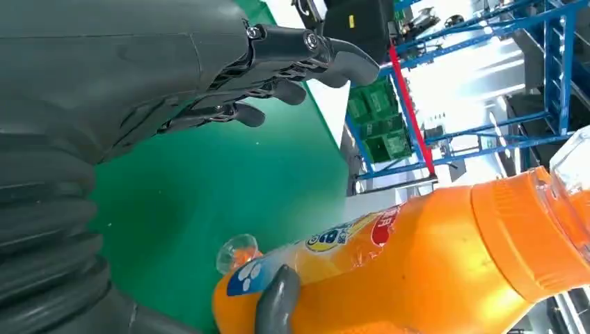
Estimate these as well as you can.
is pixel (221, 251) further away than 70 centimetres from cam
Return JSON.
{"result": false}
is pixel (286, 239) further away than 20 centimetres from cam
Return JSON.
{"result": true}
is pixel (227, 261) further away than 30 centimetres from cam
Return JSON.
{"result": true}
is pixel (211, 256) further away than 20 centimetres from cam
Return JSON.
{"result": true}
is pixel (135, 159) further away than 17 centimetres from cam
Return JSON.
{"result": true}
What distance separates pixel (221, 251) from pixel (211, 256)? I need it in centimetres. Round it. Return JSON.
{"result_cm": 2}
